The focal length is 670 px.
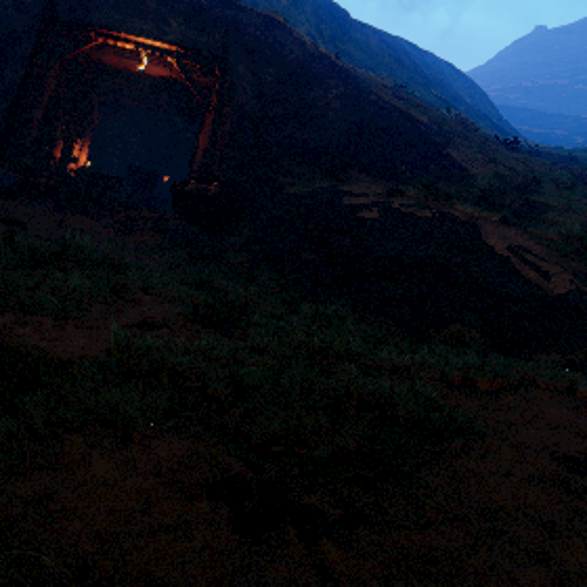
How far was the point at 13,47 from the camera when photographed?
18684mm

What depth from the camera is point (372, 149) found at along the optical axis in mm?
19461

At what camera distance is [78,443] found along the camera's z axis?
3.17 meters

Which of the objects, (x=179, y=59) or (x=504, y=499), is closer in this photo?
(x=504, y=499)

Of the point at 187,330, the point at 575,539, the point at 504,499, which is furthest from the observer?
the point at 187,330

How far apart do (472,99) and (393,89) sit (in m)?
51.5

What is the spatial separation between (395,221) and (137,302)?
5.95 m

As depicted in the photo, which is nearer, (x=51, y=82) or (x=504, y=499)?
(x=504, y=499)

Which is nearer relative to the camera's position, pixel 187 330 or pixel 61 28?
pixel 187 330

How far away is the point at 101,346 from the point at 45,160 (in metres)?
13.0

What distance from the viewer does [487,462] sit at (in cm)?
473

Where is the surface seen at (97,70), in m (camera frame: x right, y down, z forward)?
(-6.29, -7.17, 20.33)

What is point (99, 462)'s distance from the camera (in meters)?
3.09

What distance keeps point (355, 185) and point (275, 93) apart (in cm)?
631

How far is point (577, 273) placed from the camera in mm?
11097

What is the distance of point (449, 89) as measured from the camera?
69.4m

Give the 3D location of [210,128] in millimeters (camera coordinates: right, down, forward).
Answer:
(-2130, -4233, 16755)

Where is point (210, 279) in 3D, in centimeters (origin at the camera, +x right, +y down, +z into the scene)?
(-135, -23, 1079)

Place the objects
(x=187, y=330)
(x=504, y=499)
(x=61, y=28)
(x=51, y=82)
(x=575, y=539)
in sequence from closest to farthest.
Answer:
1. (x=575, y=539)
2. (x=504, y=499)
3. (x=187, y=330)
4. (x=61, y=28)
5. (x=51, y=82)

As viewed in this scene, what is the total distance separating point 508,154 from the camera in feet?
82.2

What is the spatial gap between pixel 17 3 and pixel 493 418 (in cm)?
1958

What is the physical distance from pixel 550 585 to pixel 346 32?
6058 cm

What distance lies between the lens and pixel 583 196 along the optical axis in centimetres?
2051
